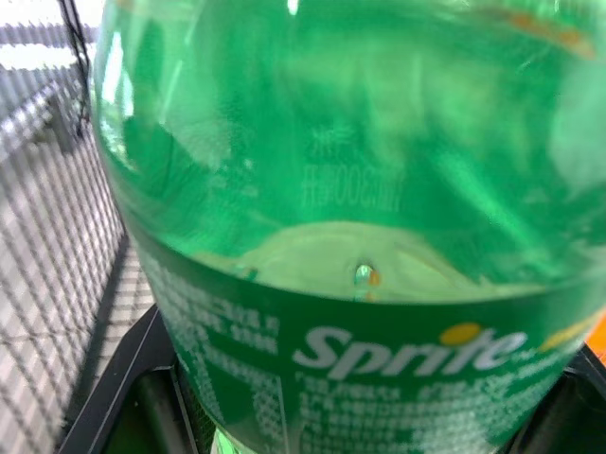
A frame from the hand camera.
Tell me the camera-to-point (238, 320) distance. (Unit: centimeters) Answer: 5.1 centimetres.
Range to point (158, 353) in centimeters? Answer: 6.4 centimetres.
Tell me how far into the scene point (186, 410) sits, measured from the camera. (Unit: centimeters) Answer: 6.5 centimetres.
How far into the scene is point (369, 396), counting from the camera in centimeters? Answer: 5.2 centimetres.
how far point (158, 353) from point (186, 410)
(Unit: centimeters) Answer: 1.2 centimetres.
